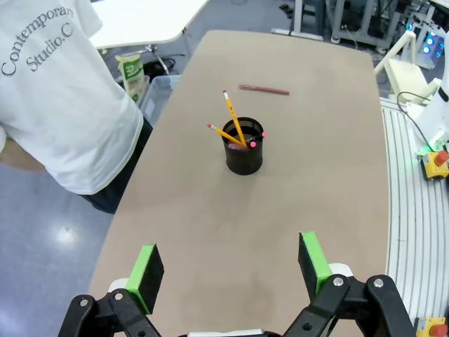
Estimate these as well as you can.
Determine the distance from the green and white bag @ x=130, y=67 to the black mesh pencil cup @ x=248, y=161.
They're about 160 centimeters apart.

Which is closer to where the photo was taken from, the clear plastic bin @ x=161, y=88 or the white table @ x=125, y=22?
The nearer one is the white table.

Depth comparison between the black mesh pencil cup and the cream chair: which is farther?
The cream chair is more distant.

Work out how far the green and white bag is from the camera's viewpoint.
That's 170 centimeters.

